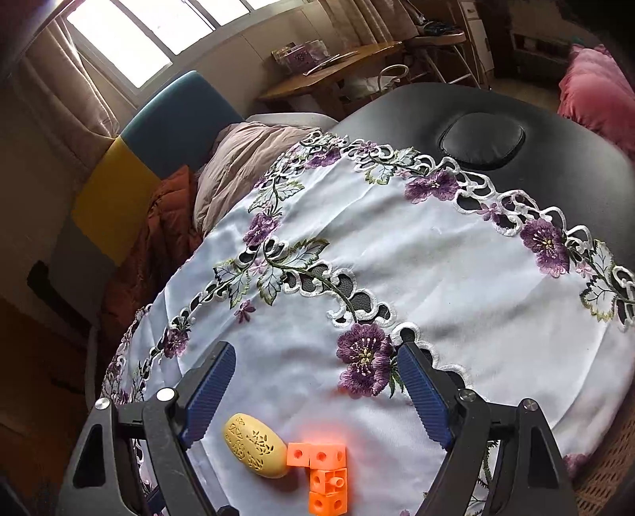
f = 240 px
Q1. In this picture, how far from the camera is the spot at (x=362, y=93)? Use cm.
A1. It's 72.0 cm away.

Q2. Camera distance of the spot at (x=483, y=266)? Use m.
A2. Somewhere near 0.168 m.

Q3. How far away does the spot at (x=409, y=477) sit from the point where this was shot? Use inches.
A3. Estimated at 4.6 in.

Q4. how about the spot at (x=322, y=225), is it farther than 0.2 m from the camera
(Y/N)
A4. Y

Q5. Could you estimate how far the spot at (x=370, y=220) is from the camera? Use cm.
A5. 25.0 cm from the camera.

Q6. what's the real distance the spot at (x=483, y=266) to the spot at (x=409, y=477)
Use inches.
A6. 6.8 in or so.

